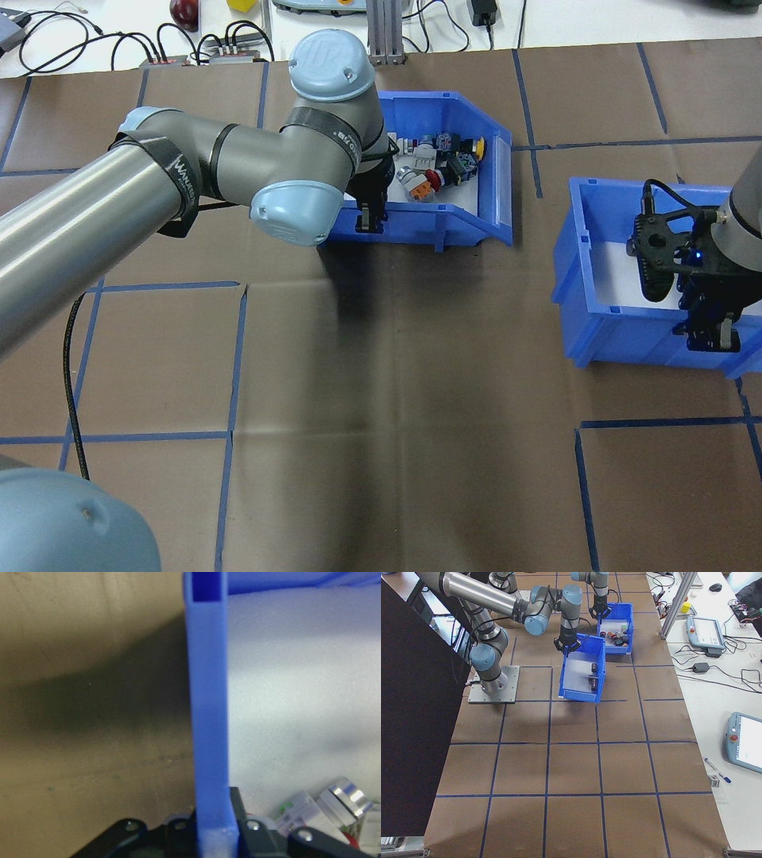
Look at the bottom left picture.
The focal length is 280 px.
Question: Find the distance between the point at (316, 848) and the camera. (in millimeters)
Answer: 98 mm.

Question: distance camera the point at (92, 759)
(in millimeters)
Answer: 235 mm.

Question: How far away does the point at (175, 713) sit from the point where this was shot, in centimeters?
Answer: 23.1 cm.

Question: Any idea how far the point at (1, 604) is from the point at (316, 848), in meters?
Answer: 0.251 m.

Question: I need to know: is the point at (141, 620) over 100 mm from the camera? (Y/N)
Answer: Y.

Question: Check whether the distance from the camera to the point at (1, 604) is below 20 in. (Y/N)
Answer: Y.

